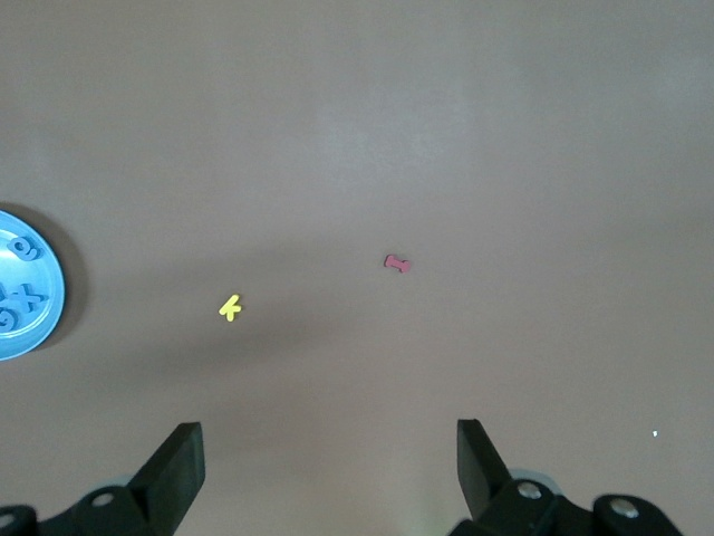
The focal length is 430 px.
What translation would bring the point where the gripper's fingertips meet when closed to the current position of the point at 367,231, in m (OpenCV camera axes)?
(0.022, -0.111, 0.419)

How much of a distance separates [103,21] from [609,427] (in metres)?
0.899

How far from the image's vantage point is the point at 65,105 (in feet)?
1.709

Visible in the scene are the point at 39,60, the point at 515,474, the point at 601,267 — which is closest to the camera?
the point at 39,60

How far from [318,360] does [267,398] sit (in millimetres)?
92

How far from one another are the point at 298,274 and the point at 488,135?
31.4 centimetres

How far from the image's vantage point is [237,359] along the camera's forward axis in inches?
23.53

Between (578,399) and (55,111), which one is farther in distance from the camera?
(578,399)

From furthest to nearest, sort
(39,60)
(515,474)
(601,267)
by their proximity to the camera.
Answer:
(515,474) → (601,267) → (39,60)

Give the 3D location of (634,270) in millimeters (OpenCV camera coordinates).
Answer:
(404, 2, 629)

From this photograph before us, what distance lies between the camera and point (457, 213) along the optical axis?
1.934ft

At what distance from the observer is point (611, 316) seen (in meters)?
0.639

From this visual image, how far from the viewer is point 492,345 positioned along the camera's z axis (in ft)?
2.065

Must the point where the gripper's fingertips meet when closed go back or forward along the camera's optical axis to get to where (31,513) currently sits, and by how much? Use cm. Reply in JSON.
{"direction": "back", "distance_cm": 6.4}

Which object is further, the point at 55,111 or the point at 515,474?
the point at 515,474

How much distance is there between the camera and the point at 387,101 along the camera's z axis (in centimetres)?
55.5

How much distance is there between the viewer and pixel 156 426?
60.5 centimetres

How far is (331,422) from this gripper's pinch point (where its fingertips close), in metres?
0.493

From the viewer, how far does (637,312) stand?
2.105ft

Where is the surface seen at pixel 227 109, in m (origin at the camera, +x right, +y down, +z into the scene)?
(-0.166, -0.200, 0.539)

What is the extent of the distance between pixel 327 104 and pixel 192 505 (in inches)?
23.64

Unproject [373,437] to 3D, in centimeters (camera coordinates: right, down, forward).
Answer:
(2.0, 24.8, 63.8)

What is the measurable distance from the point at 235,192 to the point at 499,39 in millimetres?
394

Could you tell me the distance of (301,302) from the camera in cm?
59.2

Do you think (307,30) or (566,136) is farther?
(566,136)

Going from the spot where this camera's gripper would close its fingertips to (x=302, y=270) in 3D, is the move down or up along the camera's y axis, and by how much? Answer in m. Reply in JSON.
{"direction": "up", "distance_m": 0.058}

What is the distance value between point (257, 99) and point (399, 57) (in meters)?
0.189
